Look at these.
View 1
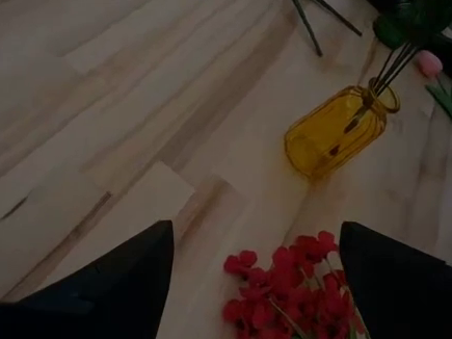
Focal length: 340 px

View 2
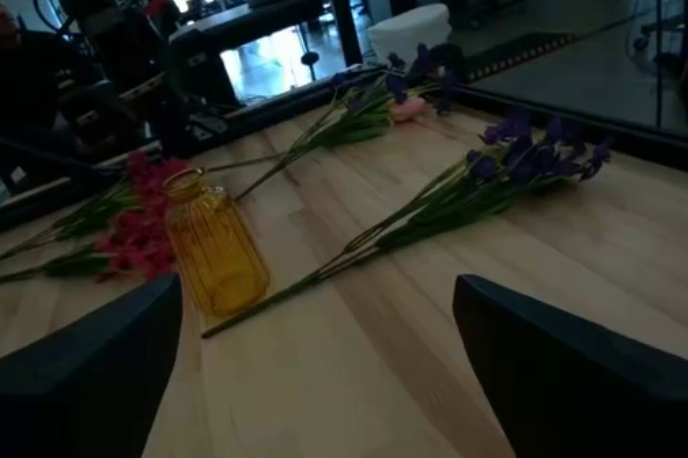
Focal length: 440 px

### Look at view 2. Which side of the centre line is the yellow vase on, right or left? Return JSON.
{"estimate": "left"}

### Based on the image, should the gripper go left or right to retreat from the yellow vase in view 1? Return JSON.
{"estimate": "left"}

